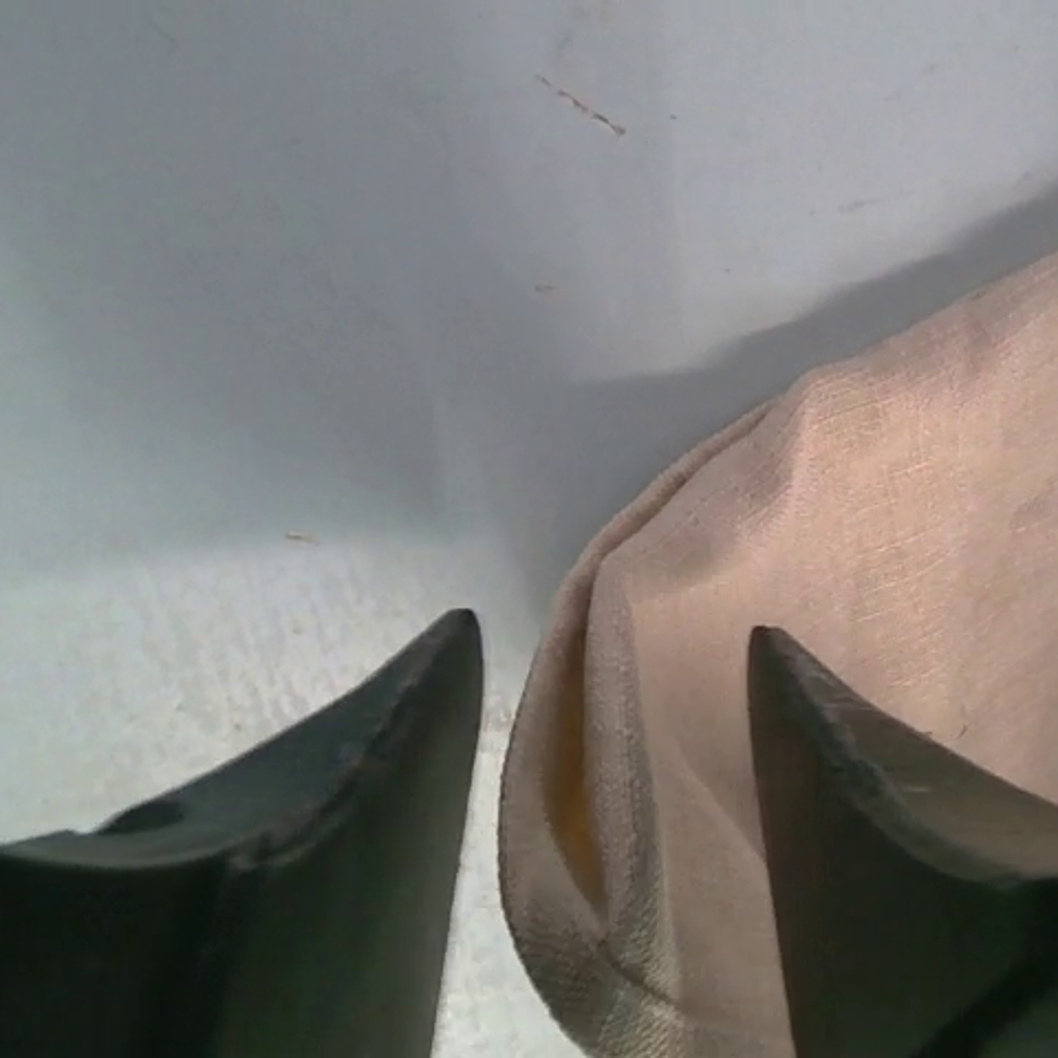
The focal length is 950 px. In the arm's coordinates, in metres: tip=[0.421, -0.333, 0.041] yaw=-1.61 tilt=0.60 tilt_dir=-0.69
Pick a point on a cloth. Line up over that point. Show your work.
Cloth: at (1032, 508)
Going straight down, the gripper lands at: (595, 628)
Error right in the image ≈ 0.101 m
Error up in the image ≈ 0.002 m
Image right, in the arm's axes = (cos(yaw), sin(yaw)) = (cos(-1.61), sin(-1.61)) = (-0.039, -0.999)
Image up, in the arm's axes = (-sin(yaw), cos(yaw)) = (0.999, -0.039)
Move = error right * image right + error up * image up = 0.101 * (-0.039, -0.999) + 0.002 * (0.999, -0.039) = (-0.002, -0.101) m
New position = tip + move = (0.421, -0.333) + (-0.002, -0.101) = (0.419, -0.434) m
Distance to move = sqrt((-0.002)^2 + (-0.101)^2) = 0.101 m
Lined up before the move (within 0.02 m)? 0.101 >= 0.02, so no
